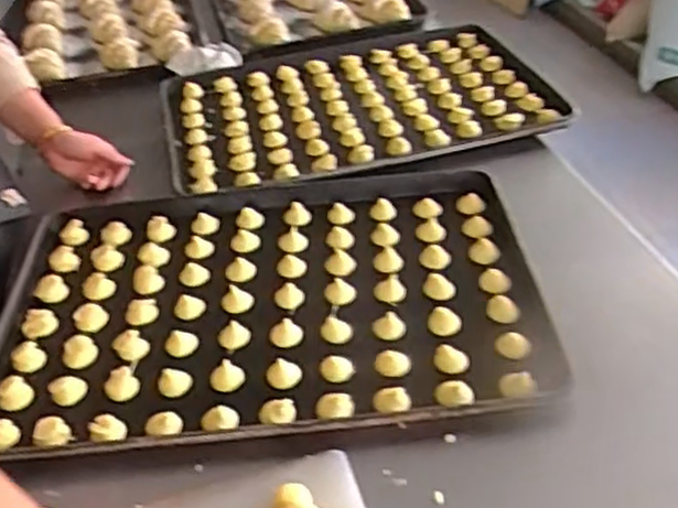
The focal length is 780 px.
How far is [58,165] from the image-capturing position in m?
1.127

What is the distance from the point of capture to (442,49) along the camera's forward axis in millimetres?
1424

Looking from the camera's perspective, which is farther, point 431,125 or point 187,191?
point 431,125

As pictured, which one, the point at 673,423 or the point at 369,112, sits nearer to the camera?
the point at 673,423

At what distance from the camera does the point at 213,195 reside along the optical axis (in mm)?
1070

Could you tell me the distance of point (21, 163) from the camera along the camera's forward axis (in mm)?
1213

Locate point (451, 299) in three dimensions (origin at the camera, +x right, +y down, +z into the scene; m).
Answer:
(0.127, 0.051, 0.889)

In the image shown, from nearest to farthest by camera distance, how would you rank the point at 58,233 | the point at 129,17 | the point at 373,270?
the point at 373,270 → the point at 58,233 → the point at 129,17

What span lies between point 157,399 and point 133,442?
7.5cm

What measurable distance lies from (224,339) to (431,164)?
1.333ft

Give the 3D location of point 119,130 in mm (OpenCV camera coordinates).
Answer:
(-366, -206, 1291)

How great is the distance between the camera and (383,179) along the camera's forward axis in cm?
105.8

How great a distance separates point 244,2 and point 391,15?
0.326 metres

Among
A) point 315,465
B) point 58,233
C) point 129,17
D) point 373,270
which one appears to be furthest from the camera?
point 129,17

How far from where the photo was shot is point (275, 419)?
2.492ft

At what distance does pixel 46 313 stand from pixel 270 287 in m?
0.259

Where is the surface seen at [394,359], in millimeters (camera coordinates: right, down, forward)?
(57, 110, 822)

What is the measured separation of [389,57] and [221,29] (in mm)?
422

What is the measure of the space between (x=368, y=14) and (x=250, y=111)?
0.470m

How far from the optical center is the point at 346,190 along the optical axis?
1053 mm

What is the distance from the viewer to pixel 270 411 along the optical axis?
763 mm

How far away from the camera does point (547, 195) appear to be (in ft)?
3.738
